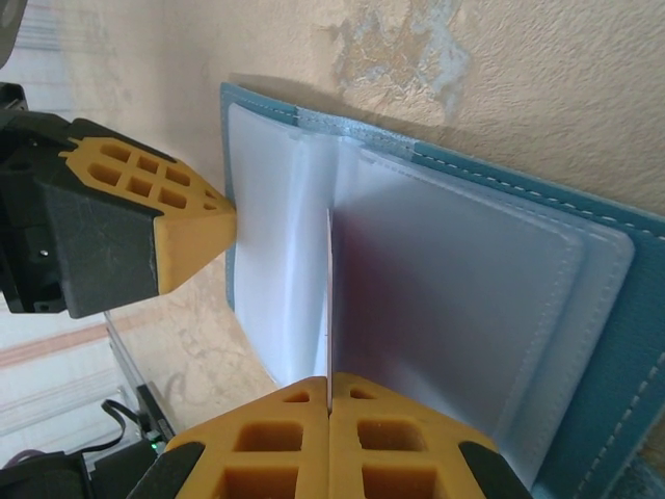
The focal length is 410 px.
1. Which has the larger distance to the camera, pixel (71, 391) or pixel (55, 59)?
a: pixel (55, 59)
b: pixel (71, 391)
b
2. please estimate depth for pixel (154, 35)
a: 21.8 cm
b: 6.8 cm
c: 12.2 cm
d: 3.8 cm
a
3. Pixel (61, 417) — depth?
a: 16.0 cm
b: 32.0 cm
c: 8.0 cm
d: 63.9 cm
d
4. depth from camera for pixel (111, 231)
a: 13.4 cm
b: 7.3 cm
c: 24.5 cm
a
